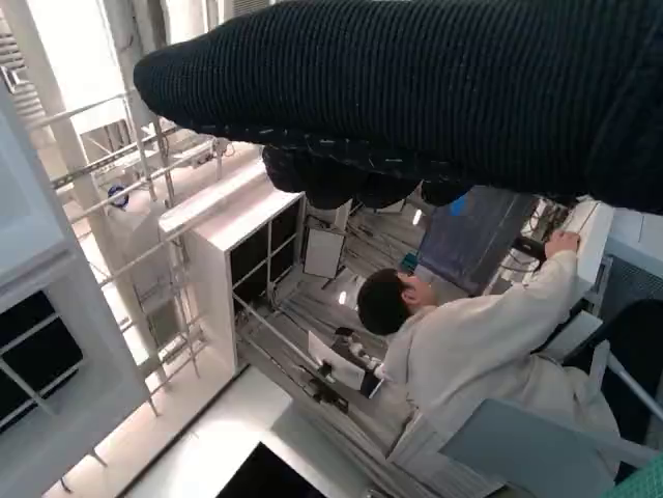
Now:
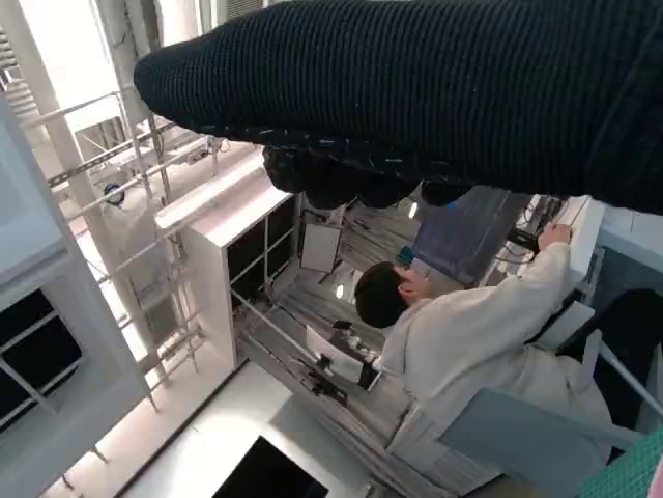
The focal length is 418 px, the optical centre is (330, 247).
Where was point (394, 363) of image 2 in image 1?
[396, 371]
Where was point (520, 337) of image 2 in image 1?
[526, 347]
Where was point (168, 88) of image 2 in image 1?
on the gripper
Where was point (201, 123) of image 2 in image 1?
on the gripper
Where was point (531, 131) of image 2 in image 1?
on the gripper
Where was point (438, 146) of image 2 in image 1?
on the gripper
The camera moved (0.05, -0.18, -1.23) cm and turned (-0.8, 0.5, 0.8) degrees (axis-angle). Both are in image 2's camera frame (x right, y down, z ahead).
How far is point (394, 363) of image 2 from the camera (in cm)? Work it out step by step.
Match in image 1: (396, 371)
Lens distortion: small
With the camera's turn undone = (396, 371) rotated by (0.8, -0.5, -0.8) degrees = (394, 364)
Shift in y = 364 − 363 = 1 px, too small to triangulate
Depth by eye ≈ 113.6 cm
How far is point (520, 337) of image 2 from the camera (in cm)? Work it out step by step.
Match in image 1: (526, 347)
Lens distortion: small
With the camera's turn undone = (526, 347) rotated by (0.8, -0.5, -0.8) degrees = (522, 338)
Shift in x = 522 − 520 = 2 px, too small to triangulate
Depth by eye ≈ 96.1 cm
